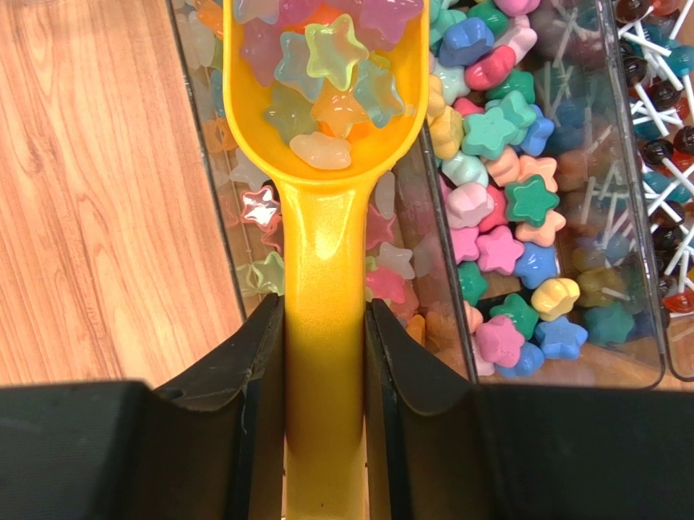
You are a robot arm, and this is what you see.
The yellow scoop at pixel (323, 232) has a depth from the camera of 0.111m.
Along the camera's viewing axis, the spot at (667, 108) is 0.228m out.
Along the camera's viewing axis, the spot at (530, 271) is 0.229m out.
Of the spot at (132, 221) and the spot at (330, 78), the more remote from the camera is the spot at (132, 221).
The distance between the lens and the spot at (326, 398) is 0.115m.
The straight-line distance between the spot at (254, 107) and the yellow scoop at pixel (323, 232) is 0.034m.
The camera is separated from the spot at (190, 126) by 0.218m.
